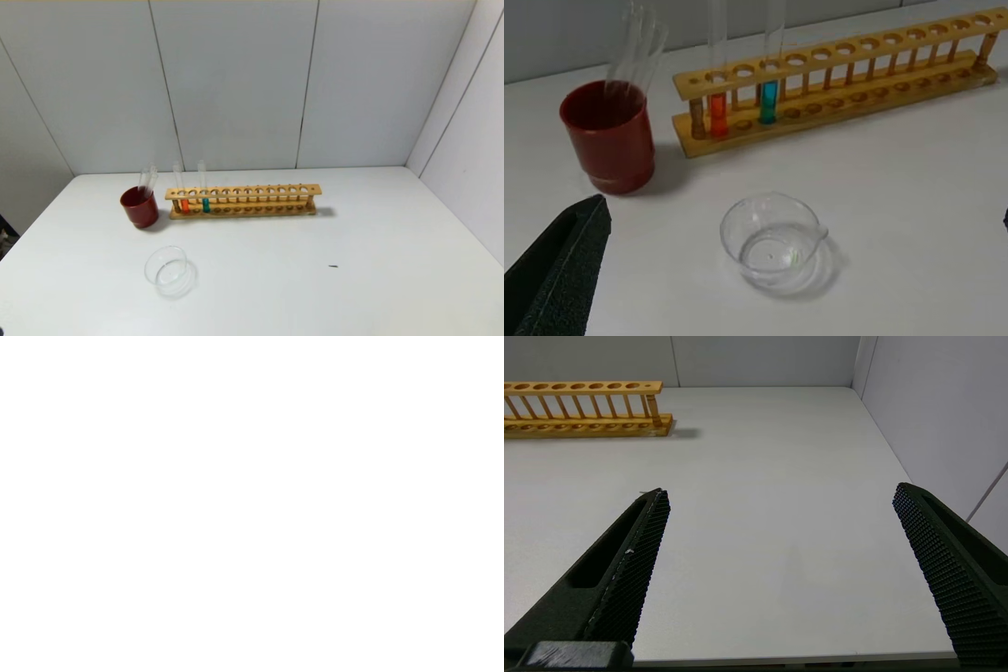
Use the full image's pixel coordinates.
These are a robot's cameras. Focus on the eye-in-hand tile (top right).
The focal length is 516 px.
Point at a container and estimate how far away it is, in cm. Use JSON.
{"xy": [773, 242], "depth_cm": 48.4}
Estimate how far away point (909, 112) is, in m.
0.603
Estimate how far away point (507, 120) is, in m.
0.592
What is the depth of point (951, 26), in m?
0.567
